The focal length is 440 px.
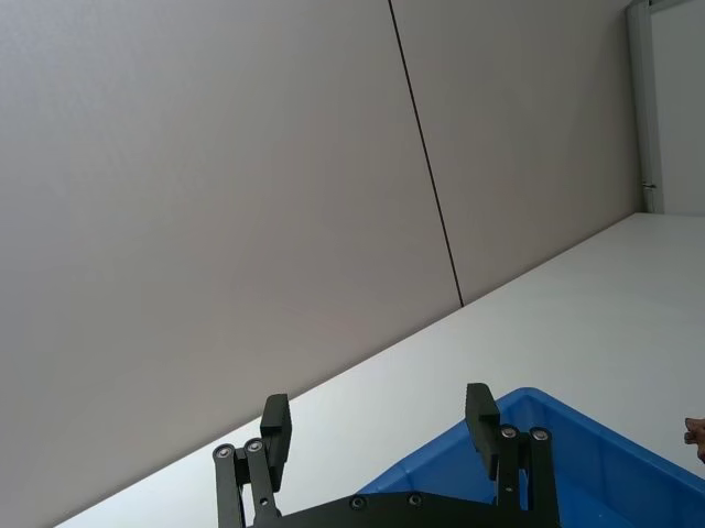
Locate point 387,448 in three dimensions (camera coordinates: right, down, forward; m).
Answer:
(0.032, 0.186, 0.422)

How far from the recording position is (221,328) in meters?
0.49

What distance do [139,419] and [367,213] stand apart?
0.35m

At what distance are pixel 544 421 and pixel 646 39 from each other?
0.66 meters

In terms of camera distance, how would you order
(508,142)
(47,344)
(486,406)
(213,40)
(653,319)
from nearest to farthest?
(486,406), (47,344), (213,40), (653,319), (508,142)

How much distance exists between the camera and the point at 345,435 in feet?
1.49

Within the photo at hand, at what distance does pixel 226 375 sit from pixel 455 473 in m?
0.29

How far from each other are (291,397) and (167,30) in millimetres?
436

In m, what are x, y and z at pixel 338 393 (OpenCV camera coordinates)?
(-0.019, 0.164, 0.524)

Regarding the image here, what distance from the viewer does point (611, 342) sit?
47.9 cm

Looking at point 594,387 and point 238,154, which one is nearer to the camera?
point 594,387

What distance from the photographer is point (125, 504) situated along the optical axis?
0.44 m

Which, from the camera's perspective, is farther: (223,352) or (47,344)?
(223,352)

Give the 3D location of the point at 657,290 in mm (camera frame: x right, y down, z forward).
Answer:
(386, 43, 548)

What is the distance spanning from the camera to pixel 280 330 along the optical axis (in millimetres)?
529

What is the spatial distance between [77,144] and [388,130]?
1.133 feet

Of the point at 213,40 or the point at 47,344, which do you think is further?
the point at 213,40

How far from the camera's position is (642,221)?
755 millimetres

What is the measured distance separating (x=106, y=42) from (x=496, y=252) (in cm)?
56.1

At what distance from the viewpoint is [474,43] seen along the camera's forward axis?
591mm

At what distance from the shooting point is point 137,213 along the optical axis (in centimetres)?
44.0

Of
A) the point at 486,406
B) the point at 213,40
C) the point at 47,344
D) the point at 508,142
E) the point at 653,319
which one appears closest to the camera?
the point at 486,406

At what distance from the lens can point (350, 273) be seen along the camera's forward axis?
0.56 metres
